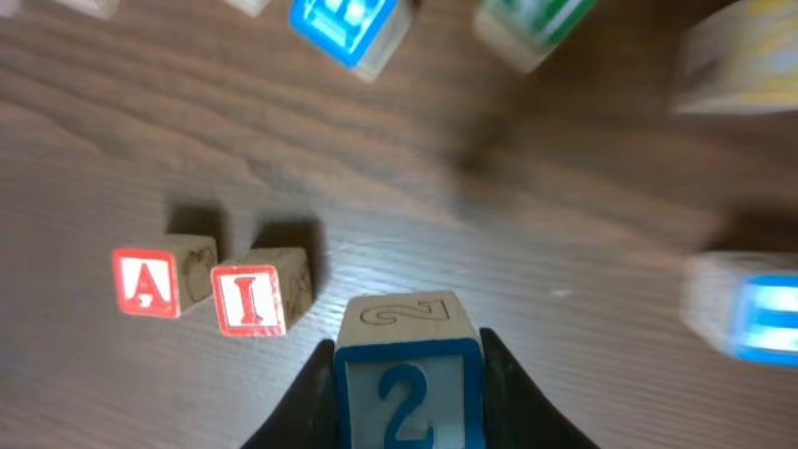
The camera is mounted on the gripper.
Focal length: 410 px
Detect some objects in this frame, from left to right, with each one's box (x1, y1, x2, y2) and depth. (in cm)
1. red letter block: [112, 234, 217, 318]; 16.9 cm
2. red letter block: [212, 248, 313, 337]; 16.1 cm
3. yellow wooden block: [677, 0, 798, 113]; 11.8 cm

